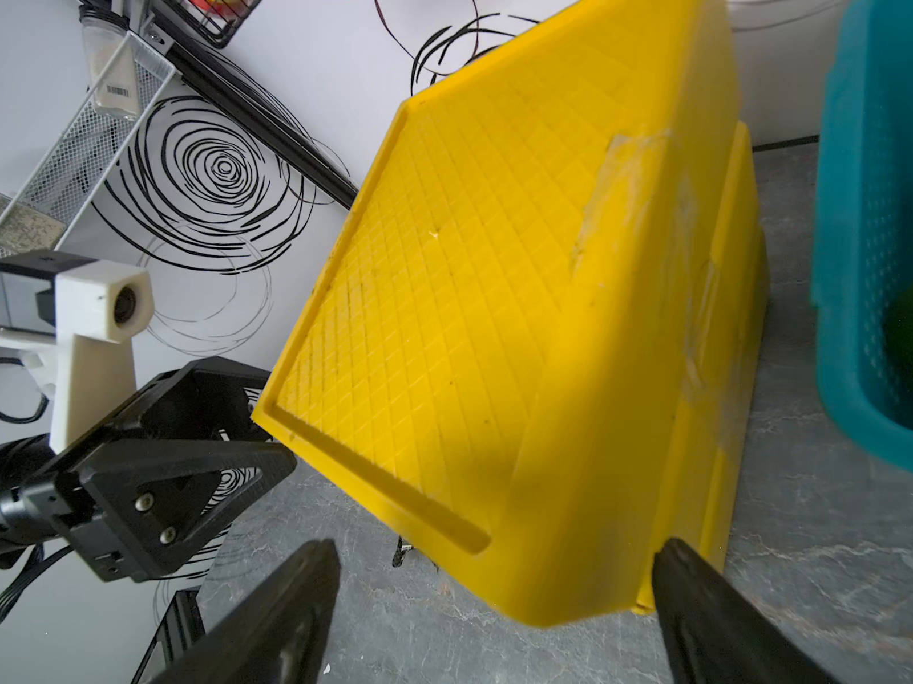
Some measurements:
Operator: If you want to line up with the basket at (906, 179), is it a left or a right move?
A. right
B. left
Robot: A
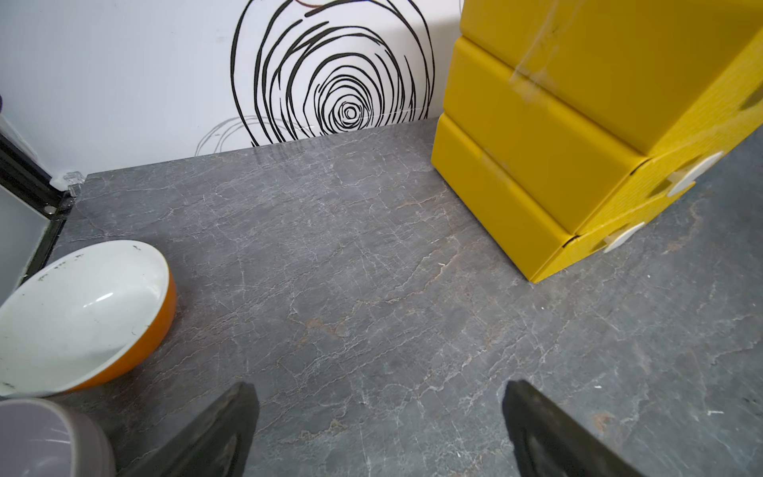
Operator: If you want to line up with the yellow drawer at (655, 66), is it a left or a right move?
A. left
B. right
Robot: B
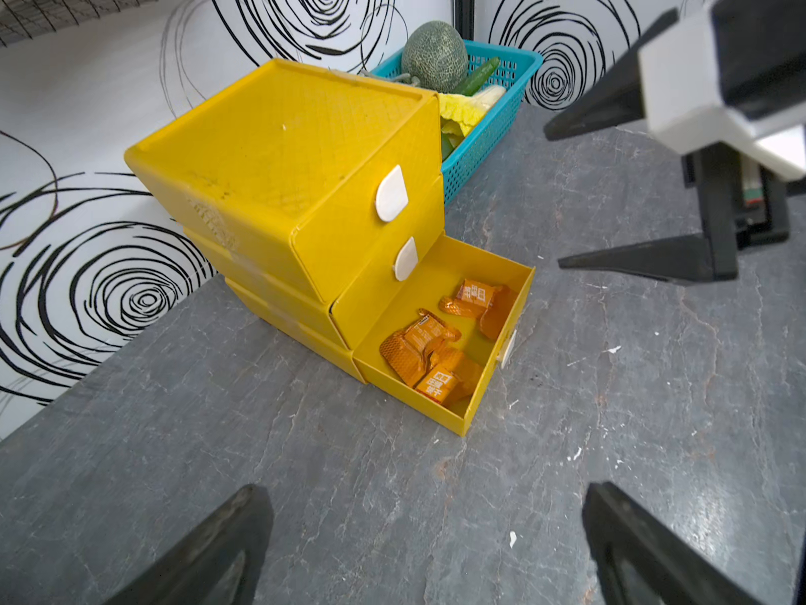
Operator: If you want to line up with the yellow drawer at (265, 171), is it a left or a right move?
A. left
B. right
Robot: A
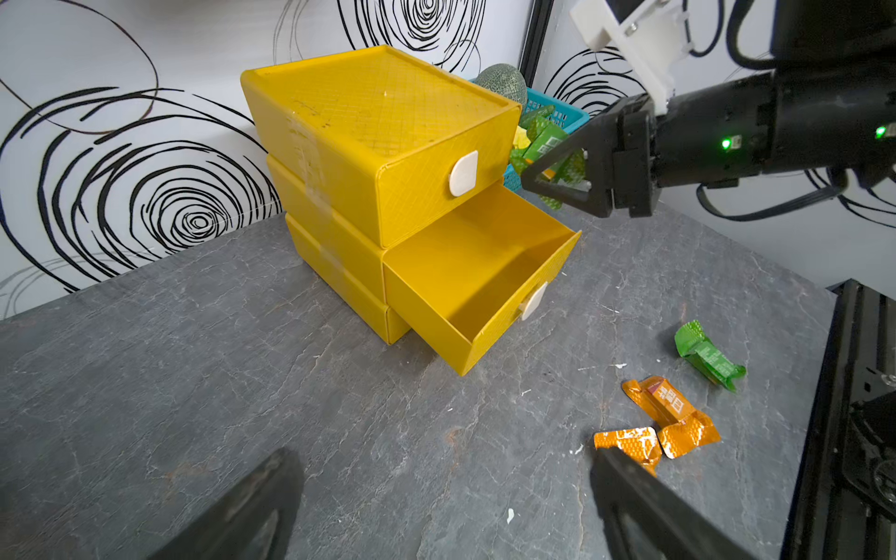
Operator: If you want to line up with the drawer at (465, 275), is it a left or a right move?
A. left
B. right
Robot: B
